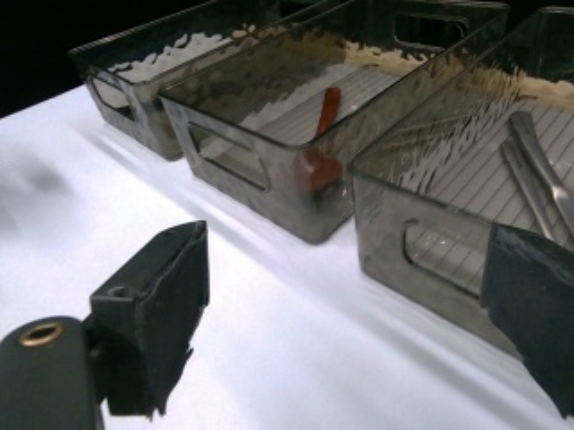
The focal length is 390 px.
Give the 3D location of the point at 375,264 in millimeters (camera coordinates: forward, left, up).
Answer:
(214, -49, -27)

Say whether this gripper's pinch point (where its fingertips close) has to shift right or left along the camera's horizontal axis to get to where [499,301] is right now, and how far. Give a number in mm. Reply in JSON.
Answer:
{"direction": "right", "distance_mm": 34}

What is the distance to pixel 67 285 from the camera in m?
0.270

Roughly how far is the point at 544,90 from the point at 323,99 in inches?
7.92

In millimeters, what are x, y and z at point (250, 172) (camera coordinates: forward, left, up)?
(328, 30, 35)

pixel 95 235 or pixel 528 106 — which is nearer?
pixel 95 235

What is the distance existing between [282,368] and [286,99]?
0.895 feet

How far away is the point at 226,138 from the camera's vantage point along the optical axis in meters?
0.252

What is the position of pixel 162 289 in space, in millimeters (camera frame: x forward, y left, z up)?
(69, 22, -13)

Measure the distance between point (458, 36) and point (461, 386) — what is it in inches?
12.93

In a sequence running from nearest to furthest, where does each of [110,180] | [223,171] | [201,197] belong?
1. [223,171]
2. [201,197]
3. [110,180]

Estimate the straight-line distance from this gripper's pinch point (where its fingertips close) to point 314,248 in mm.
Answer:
141

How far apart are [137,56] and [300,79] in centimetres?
19.7

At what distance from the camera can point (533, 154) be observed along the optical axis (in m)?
0.275

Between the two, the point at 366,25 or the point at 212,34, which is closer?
the point at 366,25

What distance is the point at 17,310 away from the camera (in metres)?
0.261

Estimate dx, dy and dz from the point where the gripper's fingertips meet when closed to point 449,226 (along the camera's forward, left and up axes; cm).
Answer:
(4.6, -5.3, 0.2)

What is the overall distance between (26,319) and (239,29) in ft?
1.408

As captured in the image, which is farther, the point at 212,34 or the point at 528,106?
the point at 212,34

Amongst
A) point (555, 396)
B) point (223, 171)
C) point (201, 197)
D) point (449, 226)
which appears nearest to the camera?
point (555, 396)

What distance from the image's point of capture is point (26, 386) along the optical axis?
0.051 m

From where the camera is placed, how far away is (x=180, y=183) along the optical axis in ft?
1.097

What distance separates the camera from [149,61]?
0.462 meters

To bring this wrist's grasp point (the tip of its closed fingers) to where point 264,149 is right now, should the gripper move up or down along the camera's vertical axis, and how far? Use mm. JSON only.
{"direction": "up", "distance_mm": 44}

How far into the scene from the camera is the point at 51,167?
396 mm

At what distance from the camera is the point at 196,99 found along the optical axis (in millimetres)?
316

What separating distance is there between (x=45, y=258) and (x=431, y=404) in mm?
277
